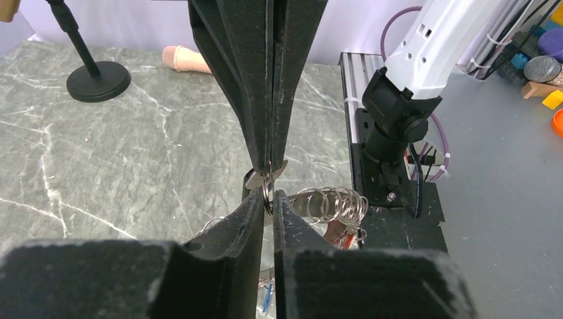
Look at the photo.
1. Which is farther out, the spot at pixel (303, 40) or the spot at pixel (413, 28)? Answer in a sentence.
It's the spot at pixel (413, 28).
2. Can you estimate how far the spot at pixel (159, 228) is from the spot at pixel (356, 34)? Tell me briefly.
~54.4 centimeters
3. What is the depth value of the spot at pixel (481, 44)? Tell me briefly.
Maybe 59.6 centimeters.
